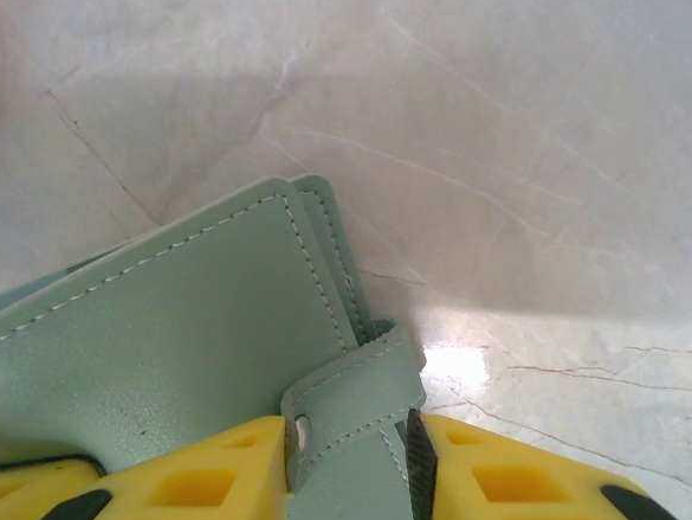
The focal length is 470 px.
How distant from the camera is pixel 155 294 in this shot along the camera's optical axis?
8.3 centimetres

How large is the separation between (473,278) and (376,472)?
0.171 feet

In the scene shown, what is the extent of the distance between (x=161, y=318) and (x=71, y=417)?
0.079ft

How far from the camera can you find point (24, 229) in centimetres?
13.2

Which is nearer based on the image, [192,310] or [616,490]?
[616,490]

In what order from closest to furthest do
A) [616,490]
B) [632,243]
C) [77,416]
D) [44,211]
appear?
[616,490] → [77,416] → [632,243] → [44,211]

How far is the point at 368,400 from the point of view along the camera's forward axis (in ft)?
0.331

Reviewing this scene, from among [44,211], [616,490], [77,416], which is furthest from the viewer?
[44,211]

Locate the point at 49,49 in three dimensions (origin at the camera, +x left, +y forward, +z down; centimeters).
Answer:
(7.3, 11.4, -5.2)

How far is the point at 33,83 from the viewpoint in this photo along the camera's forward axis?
0.117 meters

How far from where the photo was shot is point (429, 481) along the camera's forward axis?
0.235 feet

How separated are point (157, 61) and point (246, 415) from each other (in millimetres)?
84

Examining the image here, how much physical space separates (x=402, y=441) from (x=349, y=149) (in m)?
0.071

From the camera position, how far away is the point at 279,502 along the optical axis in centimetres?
7.8

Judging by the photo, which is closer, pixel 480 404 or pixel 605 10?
pixel 605 10

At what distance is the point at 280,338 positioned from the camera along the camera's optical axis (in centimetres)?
9.2

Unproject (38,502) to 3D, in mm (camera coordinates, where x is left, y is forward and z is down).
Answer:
(54, 81, 43)

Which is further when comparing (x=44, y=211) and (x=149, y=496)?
(x=44, y=211)

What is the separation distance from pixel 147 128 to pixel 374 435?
0.093 meters

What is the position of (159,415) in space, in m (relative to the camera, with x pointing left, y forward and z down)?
(0.036, 0.089, 0.030)

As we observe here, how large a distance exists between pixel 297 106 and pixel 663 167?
82 millimetres

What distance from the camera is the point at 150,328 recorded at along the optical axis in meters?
0.084

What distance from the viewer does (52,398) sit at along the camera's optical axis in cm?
8.1
